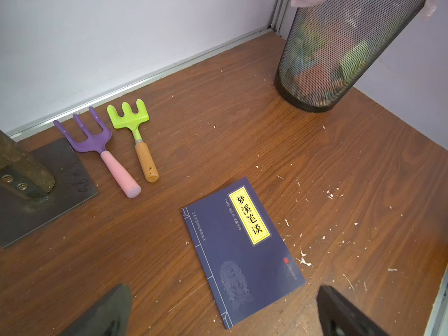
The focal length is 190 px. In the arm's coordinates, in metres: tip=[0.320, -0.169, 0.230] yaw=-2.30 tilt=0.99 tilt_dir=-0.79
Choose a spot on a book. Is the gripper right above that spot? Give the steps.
Book: at (243, 253)
Where the gripper would land: (211, 292)
Offset right in the image ≈ 0.051 m
Offset up in the image ≈ 0.052 m
Image right, in the arm's axes = (cos(yaw), sin(yaw)) = (cos(-2.30), sin(-2.30)) = (-0.666, -0.746)
Image up, in the arm's axes = (-sin(yaw), cos(yaw)) = (0.746, -0.666)
Move = offset right * image right + offset up * image up = 0.051 * (-0.666, -0.746) + 0.052 * (0.746, -0.666) = (0.005, -0.073) m
Goal = tip + move = (0.320, -0.169) + (0.005, -0.073) = (0.325, -0.242) m
Distance to move = sqrt(0.005^2 + (-0.073)^2) = 0.073 m
Lined up (within 0.02 m)? 0.073 >= 0.02, so no
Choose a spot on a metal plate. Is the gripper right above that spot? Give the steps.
Metal plate: at (37, 189)
Where the gripper would land: (211, 292)
Offset right in the image ≈ -0.277 m
Offset up in the image ≈ 0.132 m
Image right, in the arm's axes = (cos(yaw), sin(yaw)) = (cos(-2.30), sin(-2.30)) = (-0.666, -0.746)
Image up, in the arm's axes = (-sin(yaw), cos(yaw)) = (0.746, -0.666)
Move = offset right * image right + offset up * image up = -0.277 * (-0.666, -0.746) + 0.132 * (0.746, -0.666) = (0.283, 0.119) m
Goal = tip + move = (0.320, -0.169) + (0.283, 0.119) = (0.603, -0.050) m
Distance to move = sqrt(0.283^2 + 0.119^2) = 0.307 m
Lined up (within 0.02 m)? 0.307 >= 0.02, so no
